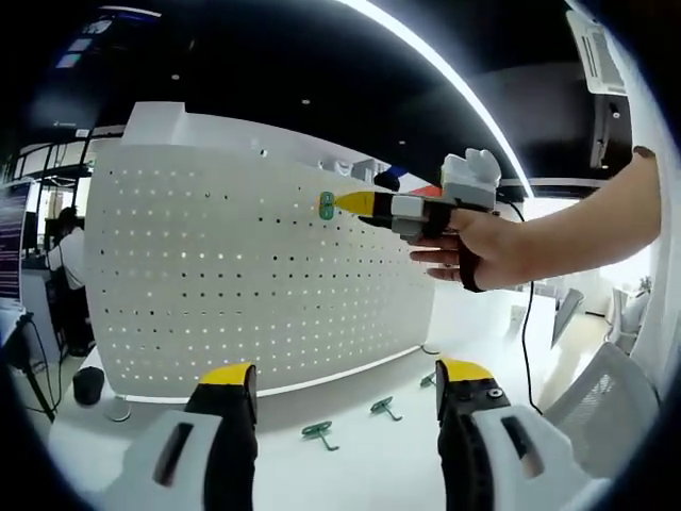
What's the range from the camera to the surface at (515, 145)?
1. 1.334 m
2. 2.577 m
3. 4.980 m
2. 2.577 m

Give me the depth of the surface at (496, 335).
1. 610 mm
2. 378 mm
1. 610 mm

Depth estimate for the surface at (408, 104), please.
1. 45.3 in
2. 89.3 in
2. 89.3 in

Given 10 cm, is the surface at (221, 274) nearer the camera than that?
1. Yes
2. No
2. No

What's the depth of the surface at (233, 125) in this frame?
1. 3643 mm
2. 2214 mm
2. 2214 mm

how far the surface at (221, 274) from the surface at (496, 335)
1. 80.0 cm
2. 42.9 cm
1. 80.0 cm

